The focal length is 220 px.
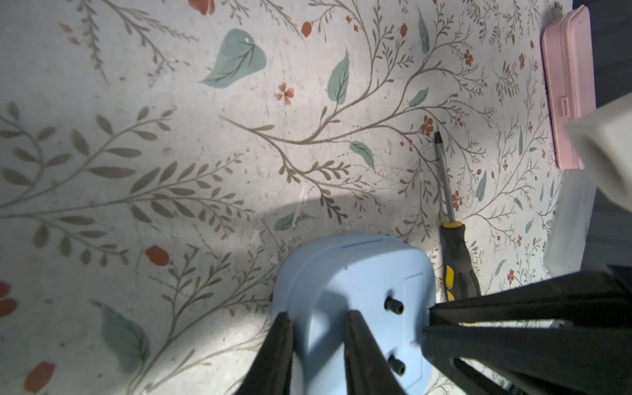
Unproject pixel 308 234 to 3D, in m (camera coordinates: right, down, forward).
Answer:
(-0.004, 0.020, 0.127)

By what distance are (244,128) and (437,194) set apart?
164 mm

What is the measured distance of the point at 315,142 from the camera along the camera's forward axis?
0.414 feet

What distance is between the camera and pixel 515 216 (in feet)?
0.902

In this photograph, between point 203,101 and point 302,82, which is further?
point 302,82

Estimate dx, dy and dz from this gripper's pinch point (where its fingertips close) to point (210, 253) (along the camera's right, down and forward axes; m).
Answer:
(-0.047, -0.027, 0.005)

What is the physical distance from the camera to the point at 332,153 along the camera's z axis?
13.2 cm

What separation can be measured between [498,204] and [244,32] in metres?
0.291

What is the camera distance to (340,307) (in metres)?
0.091

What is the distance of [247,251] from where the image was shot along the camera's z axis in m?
0.109

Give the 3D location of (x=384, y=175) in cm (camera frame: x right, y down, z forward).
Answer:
(4.9, -1.5, 15.5)

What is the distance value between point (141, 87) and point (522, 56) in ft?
1.256

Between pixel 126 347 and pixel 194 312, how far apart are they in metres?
0.024

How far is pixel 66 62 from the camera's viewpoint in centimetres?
7.5

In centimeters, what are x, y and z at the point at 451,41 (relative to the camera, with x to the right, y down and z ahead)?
(11.8, -12.6, 19.1)

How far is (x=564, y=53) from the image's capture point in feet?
0.917

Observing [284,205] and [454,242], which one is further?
[454,242]

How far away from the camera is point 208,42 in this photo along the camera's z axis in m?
0.097

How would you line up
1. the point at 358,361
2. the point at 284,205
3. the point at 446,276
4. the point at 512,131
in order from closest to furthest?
the point at 358,361 < the point at 284,205 < the point at 446,276 < the point at 512,131

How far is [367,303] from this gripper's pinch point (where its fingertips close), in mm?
25

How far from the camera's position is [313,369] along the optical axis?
85 mm

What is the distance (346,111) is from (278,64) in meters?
0.047

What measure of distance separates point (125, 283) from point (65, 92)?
67 mm

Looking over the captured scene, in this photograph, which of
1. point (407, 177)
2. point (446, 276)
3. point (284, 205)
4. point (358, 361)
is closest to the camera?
point (358, 361)

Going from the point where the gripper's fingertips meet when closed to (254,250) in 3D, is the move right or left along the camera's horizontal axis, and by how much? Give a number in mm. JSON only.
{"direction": "left", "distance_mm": 30}

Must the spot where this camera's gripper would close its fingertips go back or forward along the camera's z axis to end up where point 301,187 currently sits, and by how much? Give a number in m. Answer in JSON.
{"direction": "forward", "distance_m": 0.028}

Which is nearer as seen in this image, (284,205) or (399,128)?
(284,205)
